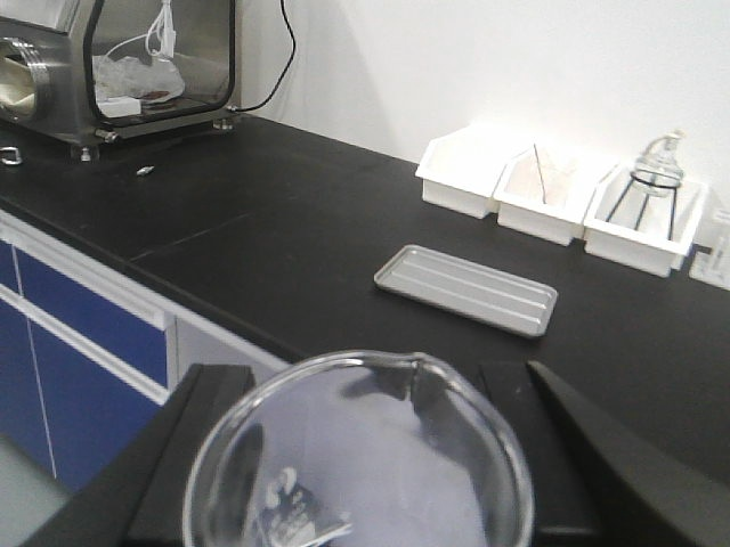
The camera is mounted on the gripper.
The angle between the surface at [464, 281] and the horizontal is 1°.
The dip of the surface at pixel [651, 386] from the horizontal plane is 0°.
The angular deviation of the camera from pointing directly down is 61°.
